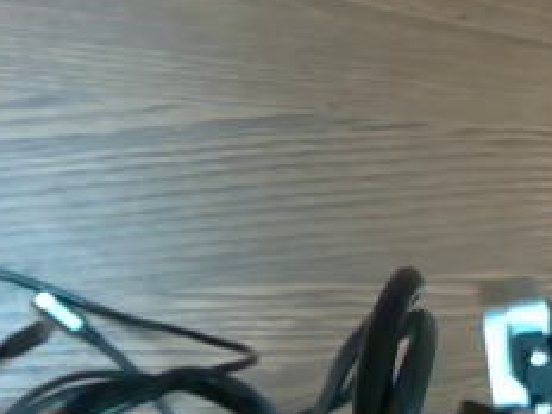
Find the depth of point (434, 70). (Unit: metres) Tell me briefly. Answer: Measured from the camera, point (434, 70) is 0.610 m away.
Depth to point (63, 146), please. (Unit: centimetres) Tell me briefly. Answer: The depth of point (63, 146) is 48.1 cm.
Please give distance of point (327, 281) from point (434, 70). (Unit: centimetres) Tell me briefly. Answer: The distance separating point (327, 281) and point (434, 70) is roughly 20.0 cm.
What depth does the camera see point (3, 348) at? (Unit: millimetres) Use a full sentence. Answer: In this image, the depth of point (3, 348) is roughly 443 mm.
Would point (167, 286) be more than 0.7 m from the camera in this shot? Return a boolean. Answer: False
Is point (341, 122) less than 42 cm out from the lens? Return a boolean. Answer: False
